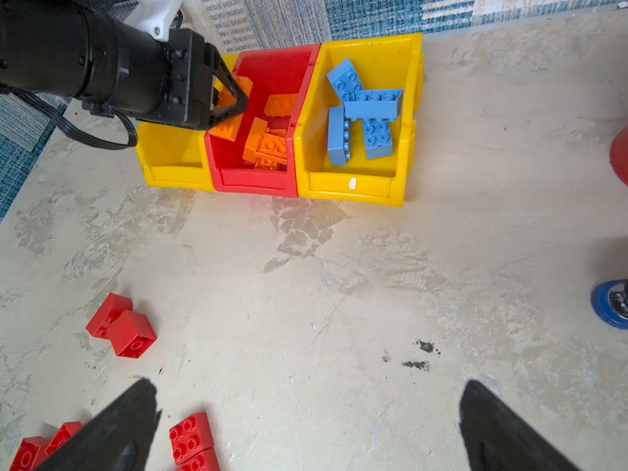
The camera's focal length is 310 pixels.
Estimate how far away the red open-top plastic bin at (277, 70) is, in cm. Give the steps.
Actual size ≈ 18.2 cm
Opposite edges: (247, 192), (268, 50)
Size in pixels = sqrt((268 - 247)^2 + (192 - 50)^2) = 144 px
Distance from the camera = focal length * actual size / size in pixels = 310 * 18.2 / 144 = 39.2 cm
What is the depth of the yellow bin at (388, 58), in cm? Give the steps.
Actual size ≈ 18.1 cm
Opposite edges: (349, 200), (365, 40)
Size in pixels = sqrt((365 - 349)^2 + (200 - 40)^2) = 161 px
Distance from the camera = focal length * actual size / size in pixels = 310 * 18.1 / 161 = 34.9 cm
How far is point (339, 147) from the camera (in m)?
0.366
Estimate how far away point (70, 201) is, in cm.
54.2
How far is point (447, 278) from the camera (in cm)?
30.9
